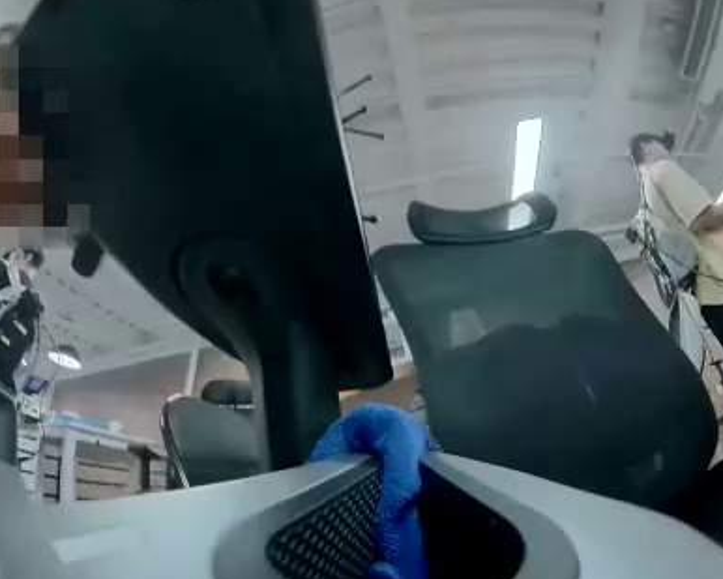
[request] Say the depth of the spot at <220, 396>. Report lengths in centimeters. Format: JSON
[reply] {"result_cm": 145.7}
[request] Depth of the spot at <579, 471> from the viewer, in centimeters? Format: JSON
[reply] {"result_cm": 22.6}
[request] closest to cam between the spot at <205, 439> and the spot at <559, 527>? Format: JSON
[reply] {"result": "spot at <559, 527>"}
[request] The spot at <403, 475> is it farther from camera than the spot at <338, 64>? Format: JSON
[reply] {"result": false}
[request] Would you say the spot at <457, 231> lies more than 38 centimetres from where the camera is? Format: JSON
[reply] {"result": true}
